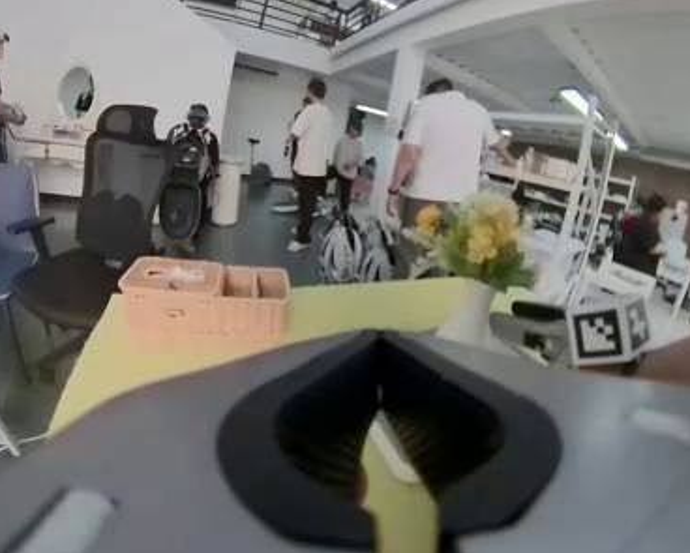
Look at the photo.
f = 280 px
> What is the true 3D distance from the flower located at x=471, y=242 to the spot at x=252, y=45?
441.6 cm
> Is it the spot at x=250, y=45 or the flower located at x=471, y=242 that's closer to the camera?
the flower located at x=471, y=242
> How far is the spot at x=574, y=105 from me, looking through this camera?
239.3 cm
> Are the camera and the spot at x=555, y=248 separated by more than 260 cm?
no
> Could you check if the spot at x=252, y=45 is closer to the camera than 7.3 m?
yes
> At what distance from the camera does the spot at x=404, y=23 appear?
212.3 cm
